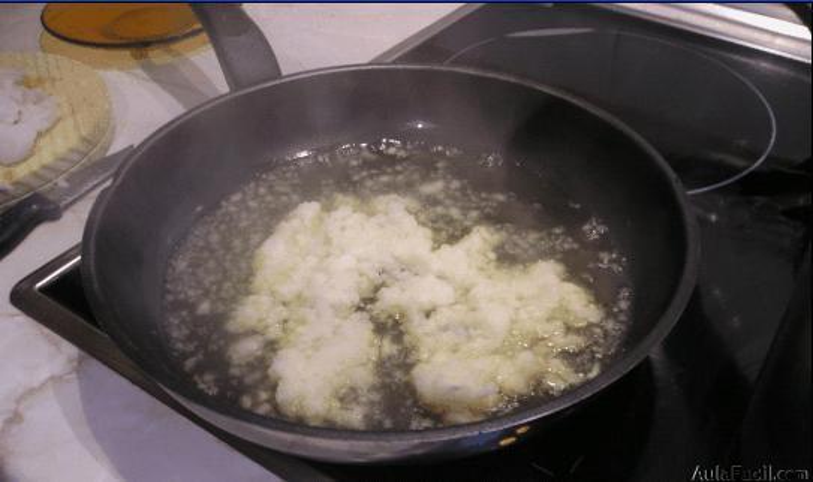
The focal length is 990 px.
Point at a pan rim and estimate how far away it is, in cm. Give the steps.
Pixel: (440, 431)
Opposite edges: (86, 283), (696, 274)
Span in the image = √((696 − 86)² + (283 − 274)²) = 610 px
True span ≈ 23.9 cm
Depth = focal length × true span ÷ span in the image = 990 × 23.9 ÷ 610 = 38.8 cm
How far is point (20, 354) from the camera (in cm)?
48.0
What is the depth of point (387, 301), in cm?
47.9
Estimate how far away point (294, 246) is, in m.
0.510
